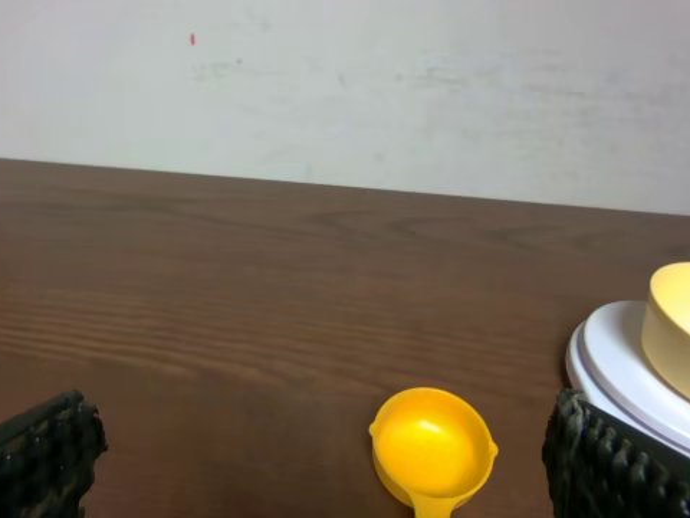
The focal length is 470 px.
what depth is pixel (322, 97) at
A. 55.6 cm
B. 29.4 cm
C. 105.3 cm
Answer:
A.
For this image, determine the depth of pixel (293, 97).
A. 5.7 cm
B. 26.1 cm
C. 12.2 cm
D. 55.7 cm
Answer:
D.
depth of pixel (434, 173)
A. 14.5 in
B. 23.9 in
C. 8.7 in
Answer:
B.
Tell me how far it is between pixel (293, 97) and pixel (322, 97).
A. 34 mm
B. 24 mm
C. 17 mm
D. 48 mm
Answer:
A.
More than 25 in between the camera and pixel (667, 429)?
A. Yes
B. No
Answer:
B.
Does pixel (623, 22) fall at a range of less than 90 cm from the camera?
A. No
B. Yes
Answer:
B.
